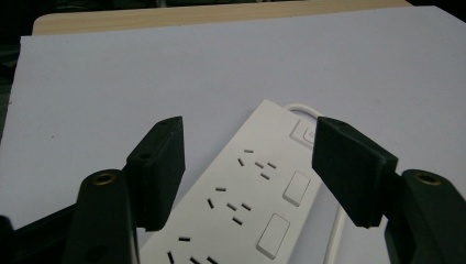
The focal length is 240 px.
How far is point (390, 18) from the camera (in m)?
0.47
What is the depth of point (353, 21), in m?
0.44
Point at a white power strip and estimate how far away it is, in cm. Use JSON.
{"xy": [235, 223], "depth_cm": 17.2}
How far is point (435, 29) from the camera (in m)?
0.47
